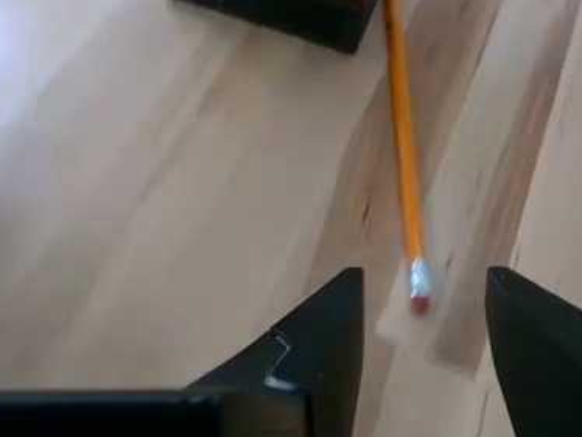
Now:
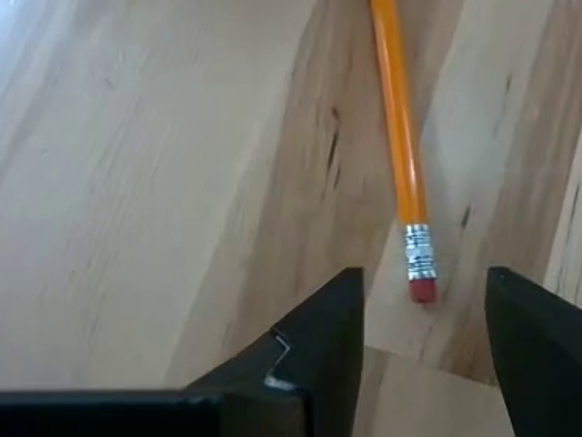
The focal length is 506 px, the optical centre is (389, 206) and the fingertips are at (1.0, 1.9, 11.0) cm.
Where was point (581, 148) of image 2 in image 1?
[521, 227]
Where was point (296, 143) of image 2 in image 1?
[342, 206]
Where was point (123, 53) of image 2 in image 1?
[230, 137]
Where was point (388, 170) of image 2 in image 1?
[400, 225]
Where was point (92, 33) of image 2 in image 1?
[210, 120]
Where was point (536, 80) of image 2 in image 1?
[494, 184]
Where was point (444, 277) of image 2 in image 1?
[434, 299]
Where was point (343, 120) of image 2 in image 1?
[373, 195]
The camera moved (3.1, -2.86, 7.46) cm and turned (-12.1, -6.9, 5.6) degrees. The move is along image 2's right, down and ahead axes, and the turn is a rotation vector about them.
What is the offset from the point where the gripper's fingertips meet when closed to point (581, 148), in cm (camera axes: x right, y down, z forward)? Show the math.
Match in image 1: (521, 227)
Lens distortion: small
Without the rotation = (521, 227) rotated by (12.1, 6.9, -5.6) degrees = (588, 101)
Parallax in y = 101 - 148 = -47 px
Pixels from centre = 101 - 206 = -105 px
Depth = (focal length × move down - pixels from centre × move ahead) / parallax = (506 × (-2.86) - (-105) × 7.46) / (-47) = (-1447.16 - (-783.3)) / (-47) = -663.86 / (-47) = 14.1 cm
Right of the camera = (x - centre x) × depth / focal length = (581 - 389) × 14.1 / 506 = 5.4 cm
Down from the camera = (y - centre y) × depth / focal length = (148 - 206) × 14.1 / 506 = -1.6 cm
Offset = (right, down, depth) - fingertips = (5.4, -1.6, 14.1) - (1.0, 1.9, 11.0) = (4.4, -3.5, 3.1) cm
Between the fingers? no
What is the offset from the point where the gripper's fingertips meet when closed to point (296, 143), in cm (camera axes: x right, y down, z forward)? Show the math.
Match in image 1: (342, 206)
Lens distortion: small
Without the rotation = (342, 206) rotated by (12.1, 6.9, -5.6) degrees = (398, 99)
Parallax in x = 398 - 296 = 102 px
Pixels from centre = 398 - 389 = 9 px
Depth = (focal length × move right - pixels from centre × move ahead) / parallax = (506 × 3.1 - 9 × 7.46) / 102 = (1568.6 - 67.14) / 102 = 1501.46 / 102 = 14.7 cm
Right of the camera = (x - centre x) × depth / focal length = (296 - 389) × 14.7 / 506 = -2.7 cm
Down from the camera = (y - centre y) × depth / focal length = (143 - 206) × 14.7 / 506 = -1.8 cm
Offset = (right, down, depth) - fingertips = (-2.7, -1.8, 14.7) - (1.0, 1.9, 11.0) = (-3.7, -3.7, 3.7) cm
Between the fingers? no
